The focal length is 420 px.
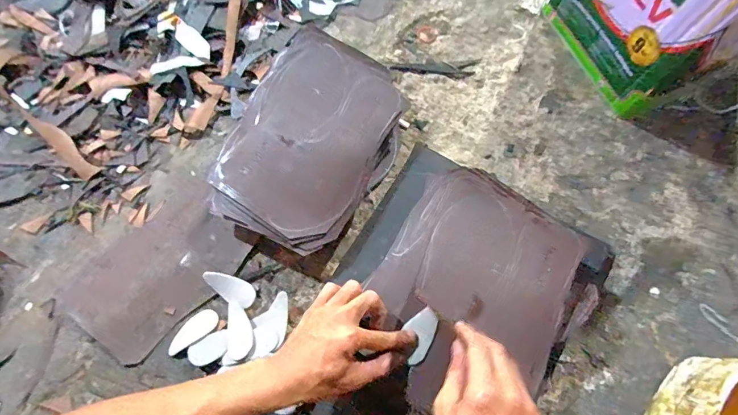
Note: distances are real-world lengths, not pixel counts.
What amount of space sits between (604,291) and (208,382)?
1.596 feet

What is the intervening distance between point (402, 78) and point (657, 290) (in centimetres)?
45.5

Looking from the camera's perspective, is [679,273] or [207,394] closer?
[207,394]

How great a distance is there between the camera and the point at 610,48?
22.86 inches

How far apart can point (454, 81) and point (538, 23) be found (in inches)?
6.75

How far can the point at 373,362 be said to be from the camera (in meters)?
0.421

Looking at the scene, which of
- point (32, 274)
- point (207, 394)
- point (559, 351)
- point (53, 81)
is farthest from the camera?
point (53, 81)

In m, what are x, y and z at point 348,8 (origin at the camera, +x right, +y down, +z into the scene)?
(-0.033, -0.327, 0.690)

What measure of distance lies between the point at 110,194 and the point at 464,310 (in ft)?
1.786

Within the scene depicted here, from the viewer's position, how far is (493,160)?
2.004 ft

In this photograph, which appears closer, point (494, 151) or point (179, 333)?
point (179, 333)

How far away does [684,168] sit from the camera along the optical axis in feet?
1.966

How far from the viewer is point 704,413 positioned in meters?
0.394

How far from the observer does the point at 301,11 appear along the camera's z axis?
70.7 centimetres

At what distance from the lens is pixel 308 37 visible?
59.9 cm

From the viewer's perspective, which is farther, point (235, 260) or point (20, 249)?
point (20, 249)

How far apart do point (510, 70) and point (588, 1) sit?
0.132 metres

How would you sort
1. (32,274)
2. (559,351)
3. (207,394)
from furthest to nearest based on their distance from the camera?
(32,274), (559,351), (207,394)

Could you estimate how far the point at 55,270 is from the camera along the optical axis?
606mm

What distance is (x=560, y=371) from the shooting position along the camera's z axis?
51.7 centimetres

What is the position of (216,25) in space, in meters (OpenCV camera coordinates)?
(-0.252, -0.301, 0.693)

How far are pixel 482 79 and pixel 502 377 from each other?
458mm

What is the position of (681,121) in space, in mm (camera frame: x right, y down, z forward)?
(458, -126, 613)
